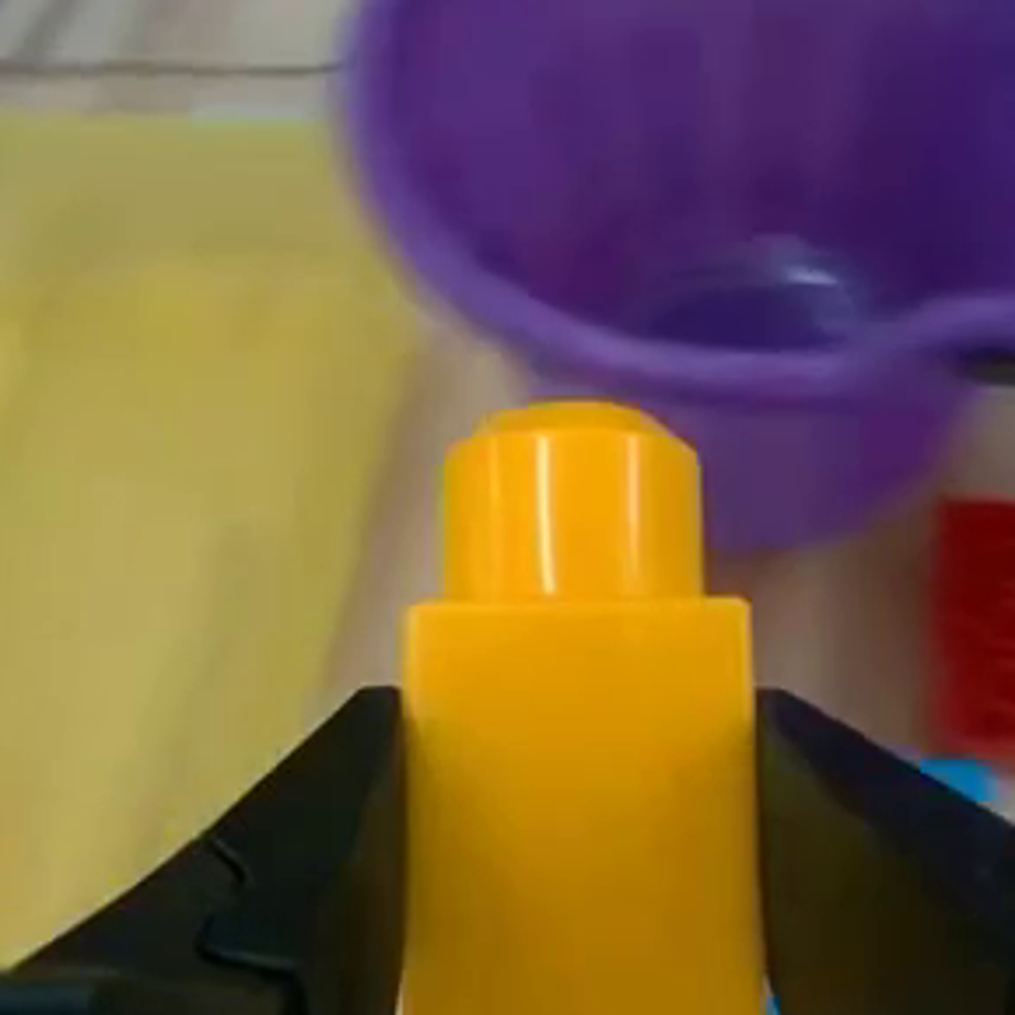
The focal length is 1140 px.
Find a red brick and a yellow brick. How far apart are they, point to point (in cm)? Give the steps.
Red brick: at (1002, 621), depth ≈ 27.0 cm
Yellow brick: at (575, 764), depth ≈ 9.9 cm
Gap in the image plane ≈ 11.7 cm
Depth gap = 27.0 - 9.9 = 17.1 cm
Straight-line distance = sqrt(gap in the image plane^2 + depth gap^2) = sqrt(11.7^2 + 17.1^2) = 20.7 cm
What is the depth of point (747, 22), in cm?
28.5
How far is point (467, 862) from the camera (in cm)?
9.8
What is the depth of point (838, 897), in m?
0.079
